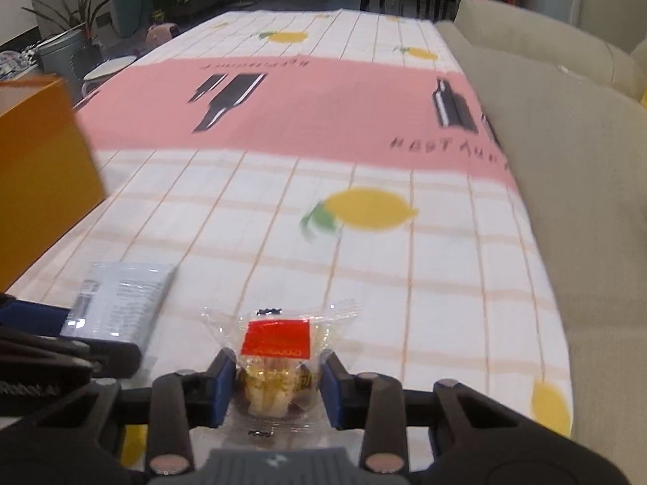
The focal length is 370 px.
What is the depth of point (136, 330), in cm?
18.7
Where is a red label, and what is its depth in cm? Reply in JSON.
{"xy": [277, 348], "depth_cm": 11.8}
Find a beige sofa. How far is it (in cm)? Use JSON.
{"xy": [578, 162], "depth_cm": 27.5}
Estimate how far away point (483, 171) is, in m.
0.261
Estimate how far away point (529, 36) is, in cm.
55.2
